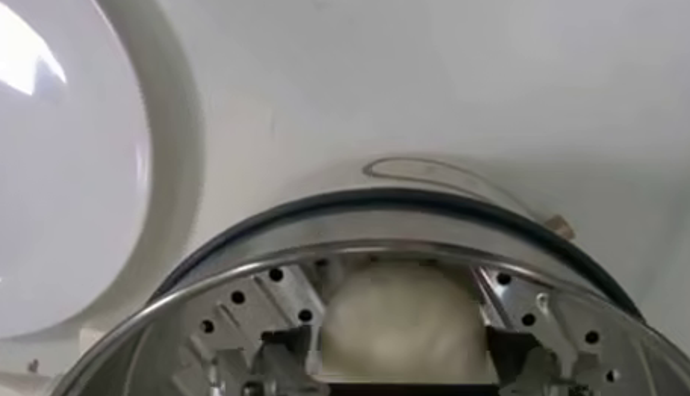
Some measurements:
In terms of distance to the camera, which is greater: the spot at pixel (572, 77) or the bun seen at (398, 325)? The spot at pixel (572, 77)
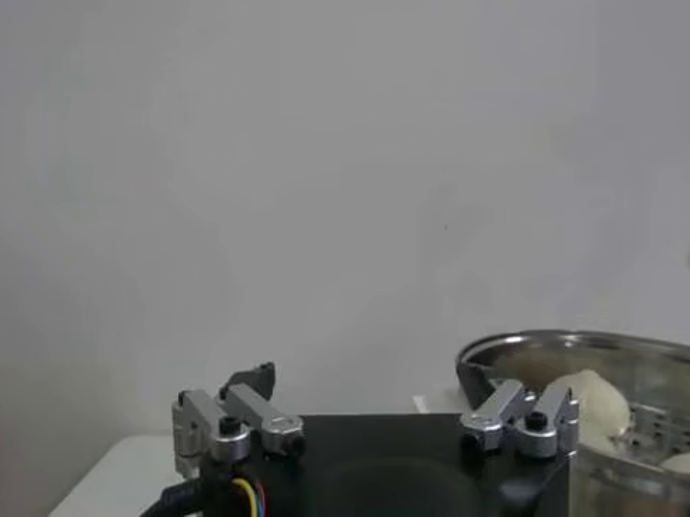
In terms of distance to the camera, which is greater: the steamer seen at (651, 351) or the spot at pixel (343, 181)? The spot at pixel (343, 181)
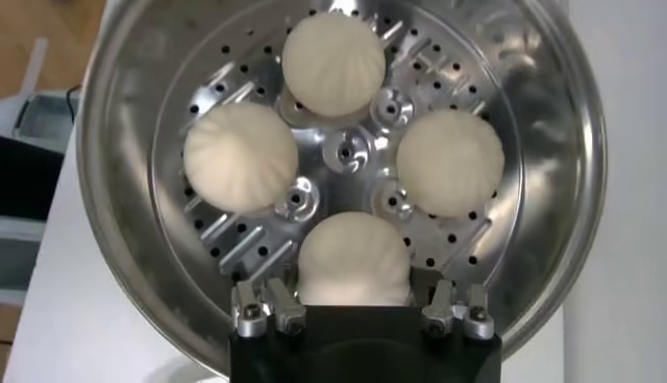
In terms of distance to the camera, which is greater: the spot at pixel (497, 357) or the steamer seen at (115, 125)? The steamer seen at (115, 125)
